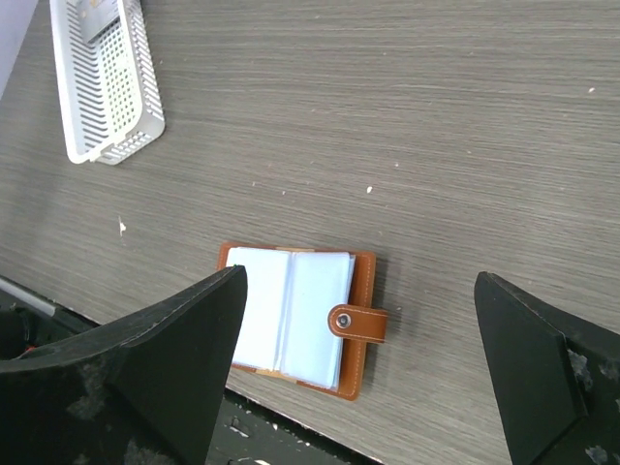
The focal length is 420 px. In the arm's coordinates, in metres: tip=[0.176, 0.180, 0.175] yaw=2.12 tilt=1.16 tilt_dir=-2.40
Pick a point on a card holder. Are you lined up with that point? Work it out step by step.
Card holder: at (357, 322)
Going straight down, the gripper lands at: (452, 309)
Offset right in the picture ≈ -0.053 m
Offset up in the picture ≈ -0.010 m
Picture right, in the arm's axes = (cos(yaw), sin(yaw)) = (cos(2.12), sin(2.12)) = (-0.522, 0.853)
Picture up, in the arm's axes = (-sin(yaw), cos(yaw)) = (-0.853, -0.522)
Move = offset right · picture right + offset up · picture up = -0.053 · (-0.522, 0.853) + (-0.010) · (-0.853, -0.522) = (0.036, -0.040) m
Goal = tip + move = (0.176, 0.180) + (0.036, -0.040) = (0.212, 0.140) m
Length of the move = √(0.036² + (-0.040)²) = 0.054 m
Lined up (within 0.02 m)? 0.054 ≥ 0.02, so no
